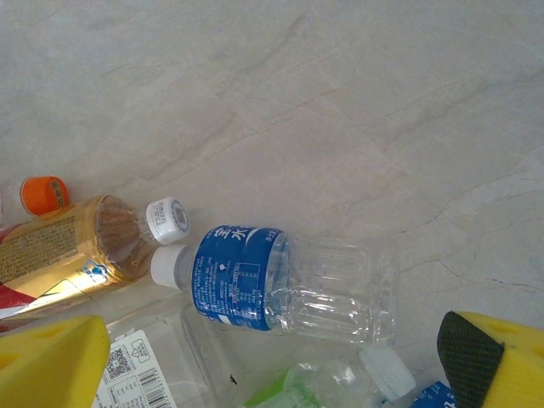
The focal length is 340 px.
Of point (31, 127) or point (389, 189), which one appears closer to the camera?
point (389, 189)

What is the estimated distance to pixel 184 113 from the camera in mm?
276

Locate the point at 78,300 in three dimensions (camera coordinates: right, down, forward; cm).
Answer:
(-13.2, 6.6, 23.1)

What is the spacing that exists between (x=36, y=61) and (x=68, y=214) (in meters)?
0.187

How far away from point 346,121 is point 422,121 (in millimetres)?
54

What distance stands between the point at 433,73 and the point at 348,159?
0.294 ft

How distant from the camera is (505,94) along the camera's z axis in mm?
236

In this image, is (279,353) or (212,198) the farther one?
(212,198)

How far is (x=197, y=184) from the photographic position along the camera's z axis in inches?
10.51

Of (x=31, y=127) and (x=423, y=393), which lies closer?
(x=423, y=393)

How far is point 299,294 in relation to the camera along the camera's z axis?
185 mm

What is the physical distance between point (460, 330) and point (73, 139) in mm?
315

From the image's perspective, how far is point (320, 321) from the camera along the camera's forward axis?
18.2cm

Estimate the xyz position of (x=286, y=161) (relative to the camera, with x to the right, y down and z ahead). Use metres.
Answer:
(0.015, -0.034, 0.257)

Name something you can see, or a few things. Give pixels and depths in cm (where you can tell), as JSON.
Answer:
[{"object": "amber bottle", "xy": [76, 246], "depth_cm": 20.6}, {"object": "clear blue-labelled bottle", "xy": [272, 285]}, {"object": "orange cap", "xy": [44, 194], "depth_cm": 25.6}, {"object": "green-labelled bottle", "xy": [340, 382], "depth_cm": 22.4}]

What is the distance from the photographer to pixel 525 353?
0.066m

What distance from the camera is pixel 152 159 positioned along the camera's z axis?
0.276 meters

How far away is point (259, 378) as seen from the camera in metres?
0.241
